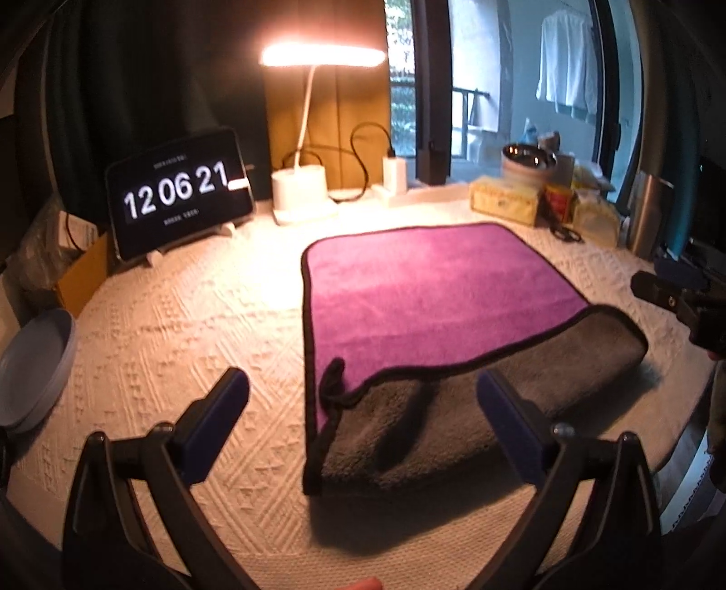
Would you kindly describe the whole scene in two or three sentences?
A partly folded cloth, purple on one side and grey on the other, lies on a table with a cream textured cover. Behind it are a lit lamp, a screen showing the time and some household items, with a window at the back. The dark jaws of a gripper reach in from the bottom of the view.
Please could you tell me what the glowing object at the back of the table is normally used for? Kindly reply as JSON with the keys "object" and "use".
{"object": "desk lamp", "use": "lighting up a work area"}
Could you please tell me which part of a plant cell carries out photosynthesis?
The chloroplast
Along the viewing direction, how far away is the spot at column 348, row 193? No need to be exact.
Approximately 50 cm.
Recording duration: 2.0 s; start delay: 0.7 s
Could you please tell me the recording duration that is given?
2.0 s
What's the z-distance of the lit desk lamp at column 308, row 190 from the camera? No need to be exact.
43 cm from the camera.
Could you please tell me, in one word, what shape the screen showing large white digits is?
Rectangular
